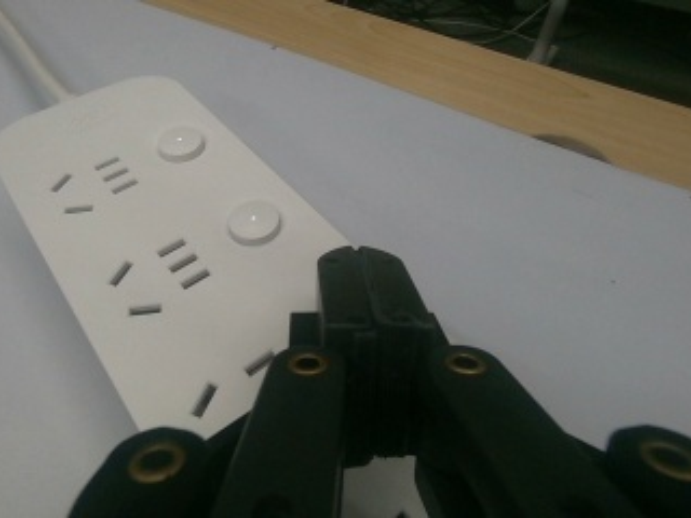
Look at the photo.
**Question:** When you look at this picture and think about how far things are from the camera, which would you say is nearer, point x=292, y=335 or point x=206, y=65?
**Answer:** Point x=292, y=335.

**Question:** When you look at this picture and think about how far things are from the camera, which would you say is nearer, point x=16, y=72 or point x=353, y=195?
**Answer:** Point x=353, y=195.

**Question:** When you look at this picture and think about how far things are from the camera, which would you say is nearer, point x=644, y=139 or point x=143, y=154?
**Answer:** Point x=143, y=154.

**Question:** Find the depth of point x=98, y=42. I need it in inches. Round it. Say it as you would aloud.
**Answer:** Nine inches.

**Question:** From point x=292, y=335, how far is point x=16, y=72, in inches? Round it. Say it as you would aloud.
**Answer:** Nine inches.

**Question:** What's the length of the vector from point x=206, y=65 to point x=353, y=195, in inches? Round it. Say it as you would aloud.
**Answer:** Four inches.

